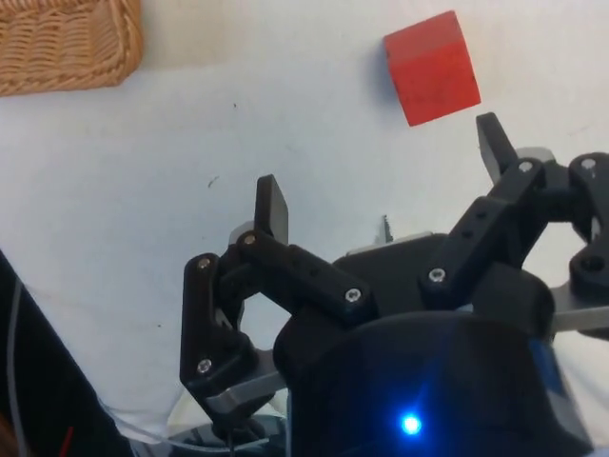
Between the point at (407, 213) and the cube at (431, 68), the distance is 17.1 cm.
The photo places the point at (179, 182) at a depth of 50.9 cm.
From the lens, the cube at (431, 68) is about 37.1 cm away.
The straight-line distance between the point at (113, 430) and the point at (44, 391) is 14.5 cm.
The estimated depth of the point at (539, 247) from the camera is 53.8 cm.
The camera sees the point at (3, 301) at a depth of 111.6 cm.
